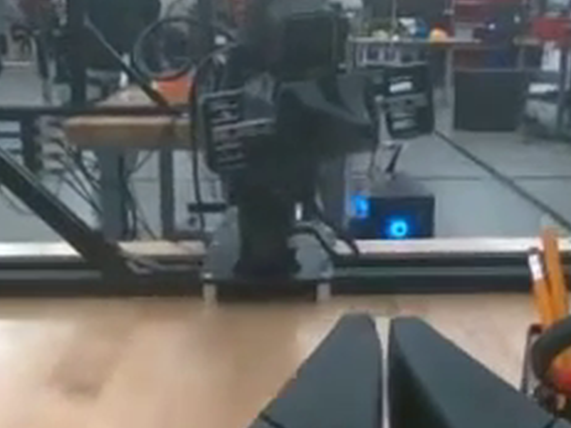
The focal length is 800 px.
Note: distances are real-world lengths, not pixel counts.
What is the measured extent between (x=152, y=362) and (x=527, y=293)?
0.36 metres

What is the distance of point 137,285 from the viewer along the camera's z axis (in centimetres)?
76.8

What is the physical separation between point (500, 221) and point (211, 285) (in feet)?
9.97

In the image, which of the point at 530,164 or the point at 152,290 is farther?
the point at 530,164

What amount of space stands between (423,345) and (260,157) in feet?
1.65

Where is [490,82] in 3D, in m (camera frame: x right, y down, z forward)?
(1.248, -0.794, 4.861)

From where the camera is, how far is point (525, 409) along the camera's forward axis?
0.07 meters

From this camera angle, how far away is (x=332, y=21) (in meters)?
0.60

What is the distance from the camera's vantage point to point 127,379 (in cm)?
59.2

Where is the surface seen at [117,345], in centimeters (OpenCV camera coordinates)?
(-13.6, 10.6, 65.5)

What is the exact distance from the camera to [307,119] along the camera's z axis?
575 millimetres

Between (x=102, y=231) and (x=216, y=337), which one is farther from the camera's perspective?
(x=102, y=231)

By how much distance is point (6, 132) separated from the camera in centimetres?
201.5

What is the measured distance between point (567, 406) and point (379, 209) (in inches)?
96.40

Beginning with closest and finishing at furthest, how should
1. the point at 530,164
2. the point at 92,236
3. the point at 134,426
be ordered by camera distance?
the point at 134,426, the point at 92,236, the point at 530,164

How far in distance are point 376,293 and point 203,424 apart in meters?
0.28

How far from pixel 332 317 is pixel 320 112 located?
21.5 centimetres

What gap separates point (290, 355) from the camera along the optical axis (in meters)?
0.63

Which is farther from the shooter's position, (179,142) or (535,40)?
(535,40)

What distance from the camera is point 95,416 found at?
53.7 centimetres

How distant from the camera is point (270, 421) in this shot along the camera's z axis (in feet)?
0.24

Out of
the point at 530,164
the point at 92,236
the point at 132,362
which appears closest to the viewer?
the point at 132,362

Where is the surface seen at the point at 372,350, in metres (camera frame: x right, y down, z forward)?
(0.010, 0.015, 0.089)
